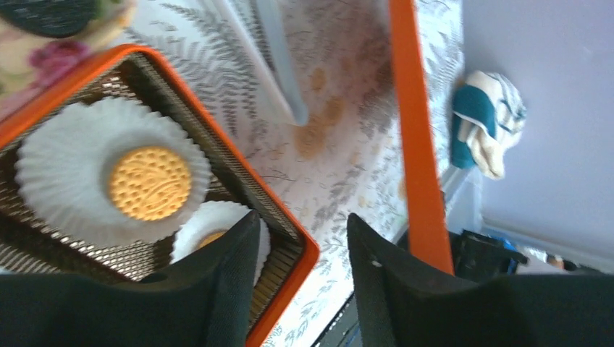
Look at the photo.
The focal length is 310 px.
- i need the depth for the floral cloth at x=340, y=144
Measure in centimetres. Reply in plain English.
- The floral cloth at x=340, y=144 sits 34.4 centimetres from the camera.
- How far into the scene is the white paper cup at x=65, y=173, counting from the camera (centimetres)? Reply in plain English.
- The estimated depth of the white paper cup at x=65, y=173 from the camera is 17.1 centimetres.
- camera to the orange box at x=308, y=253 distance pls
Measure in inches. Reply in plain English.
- Measured from the camera, the orange box at x=308, y=253 is 10.3 inches away.
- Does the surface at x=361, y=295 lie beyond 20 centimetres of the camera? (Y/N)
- N
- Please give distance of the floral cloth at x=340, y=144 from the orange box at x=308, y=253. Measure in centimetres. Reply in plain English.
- Measured in 3D, the distance from the floral cloth at x=340, y=144 to the orange box at x=308, y=253 is 13.4 centimetres.
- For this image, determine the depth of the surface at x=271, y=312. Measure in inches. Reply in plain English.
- The surface at x=271, y=312 has a depth from the camera of 9.6 inches.
